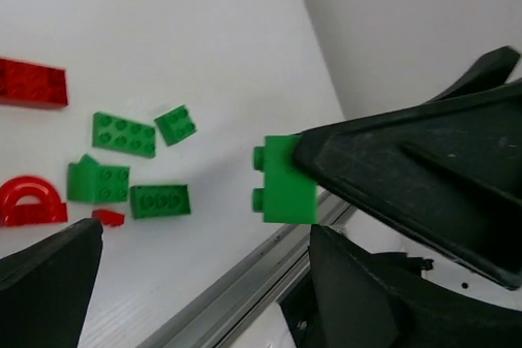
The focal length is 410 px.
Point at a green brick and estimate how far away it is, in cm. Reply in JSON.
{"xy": [286, 198], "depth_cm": 14.5}
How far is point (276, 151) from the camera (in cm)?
14.5
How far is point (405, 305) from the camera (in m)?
0.075
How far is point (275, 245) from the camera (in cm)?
54.2
